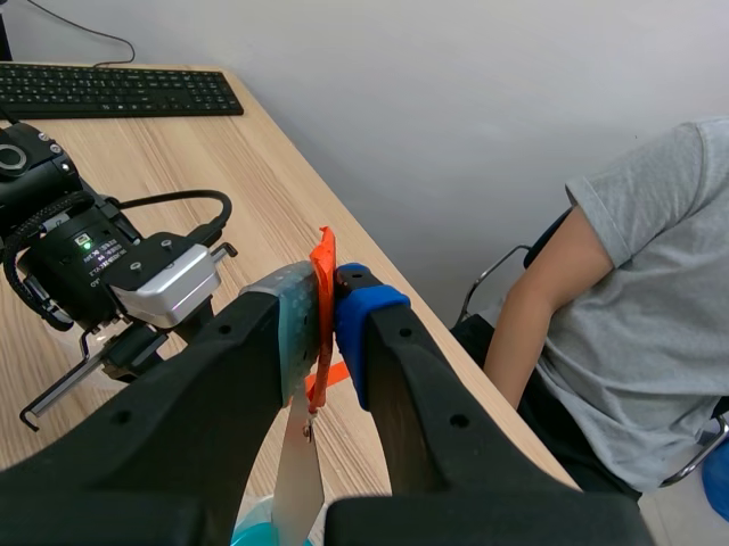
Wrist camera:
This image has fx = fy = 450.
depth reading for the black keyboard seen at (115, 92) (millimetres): 662
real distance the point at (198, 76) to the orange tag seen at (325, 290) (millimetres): 780
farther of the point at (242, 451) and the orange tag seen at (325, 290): orange tag seen at (325, 290)
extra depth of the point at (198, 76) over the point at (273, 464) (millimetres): 357
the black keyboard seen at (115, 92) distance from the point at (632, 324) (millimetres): 859
